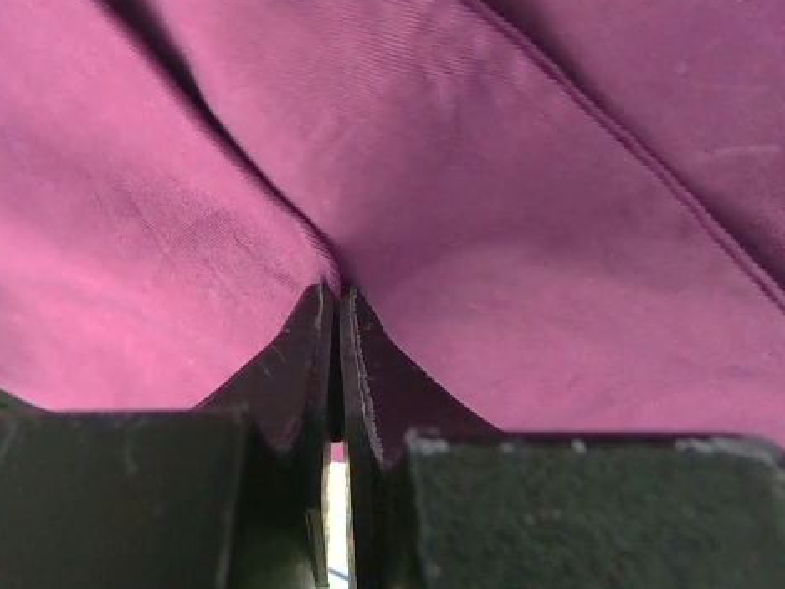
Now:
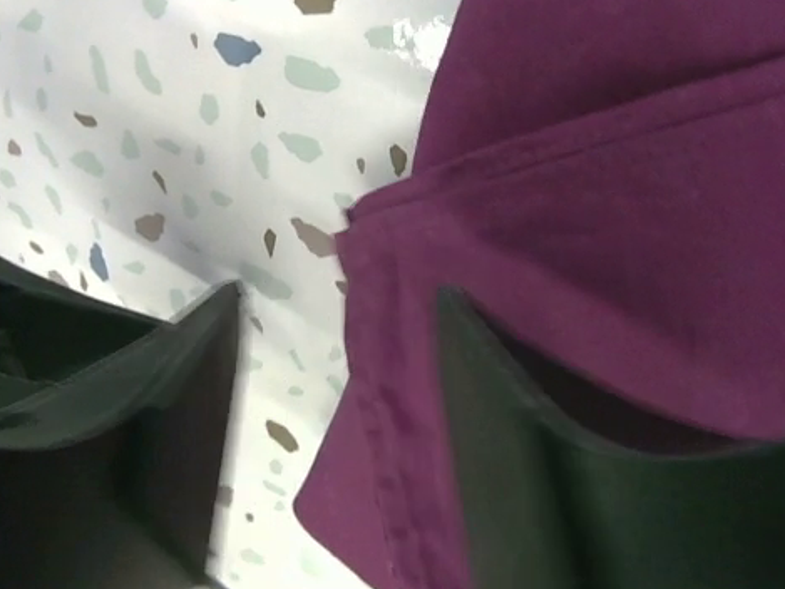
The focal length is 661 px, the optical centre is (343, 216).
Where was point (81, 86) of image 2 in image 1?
out of view
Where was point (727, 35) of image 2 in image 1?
out of view
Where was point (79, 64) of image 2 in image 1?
out of view
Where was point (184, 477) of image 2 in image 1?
on the gripper
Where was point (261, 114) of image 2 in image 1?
out of view
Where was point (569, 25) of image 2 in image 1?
out of view
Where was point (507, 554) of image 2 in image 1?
on the gripper
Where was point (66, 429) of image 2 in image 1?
on the gripper
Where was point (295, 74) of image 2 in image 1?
out of view
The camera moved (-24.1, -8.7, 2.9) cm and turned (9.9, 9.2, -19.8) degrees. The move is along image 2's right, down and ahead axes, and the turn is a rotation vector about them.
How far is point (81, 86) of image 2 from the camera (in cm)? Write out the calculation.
Same point in image 1: out of view, so can't triangulate
Depth by eye ~ 27.5 cm
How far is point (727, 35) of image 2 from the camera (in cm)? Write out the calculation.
Same point in image 1: out of view, so can't triangulate
Depth by eye ~ 13.9 cm
